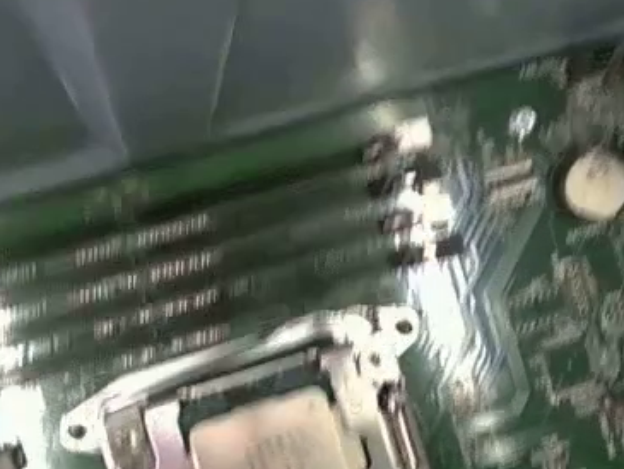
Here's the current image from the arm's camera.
Input: Tell me the distance between the camera and the green motherboard seen at (566, 348). In cm, please.
Output: 20.4 centimetres
Input: Find the cpu cover. Give the pixel, then the depth in cm.
Output: (387, 418), 18.6 centimetres
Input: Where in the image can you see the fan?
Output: fan not found
